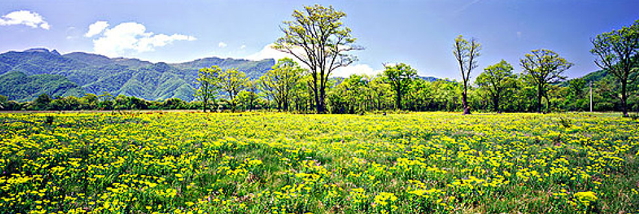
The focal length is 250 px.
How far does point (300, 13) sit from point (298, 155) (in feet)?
97.6

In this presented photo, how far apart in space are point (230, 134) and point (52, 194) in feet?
23.9

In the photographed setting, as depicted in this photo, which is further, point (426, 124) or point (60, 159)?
point (426, 124)

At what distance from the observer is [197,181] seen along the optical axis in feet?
17.0

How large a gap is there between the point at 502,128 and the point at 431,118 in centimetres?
883

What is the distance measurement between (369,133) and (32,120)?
19.1 metres

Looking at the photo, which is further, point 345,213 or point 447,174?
point 447,174

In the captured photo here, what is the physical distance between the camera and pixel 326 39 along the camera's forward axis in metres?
35.4

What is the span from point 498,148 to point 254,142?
869cm

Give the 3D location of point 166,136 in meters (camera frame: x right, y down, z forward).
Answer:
(-6.37, 1.22, 10.10)

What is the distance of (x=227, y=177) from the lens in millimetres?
5446

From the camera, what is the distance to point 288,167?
21.1 feet

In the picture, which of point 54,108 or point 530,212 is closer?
point 530,212

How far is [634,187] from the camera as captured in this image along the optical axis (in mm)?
5273

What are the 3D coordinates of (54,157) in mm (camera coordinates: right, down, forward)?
(-6860, 1296, 6208)

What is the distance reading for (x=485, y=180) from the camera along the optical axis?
5.32 m

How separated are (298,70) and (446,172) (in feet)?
196

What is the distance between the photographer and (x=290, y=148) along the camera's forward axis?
8.31 m

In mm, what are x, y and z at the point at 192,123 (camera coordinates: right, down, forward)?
(-7981, 1036, 15336)

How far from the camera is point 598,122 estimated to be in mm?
18579

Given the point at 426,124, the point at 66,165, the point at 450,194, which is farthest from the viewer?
the point at 426,124

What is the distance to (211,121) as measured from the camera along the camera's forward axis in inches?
679

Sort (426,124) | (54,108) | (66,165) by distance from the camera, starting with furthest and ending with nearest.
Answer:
(54,108) → (426,124) → (66,165)
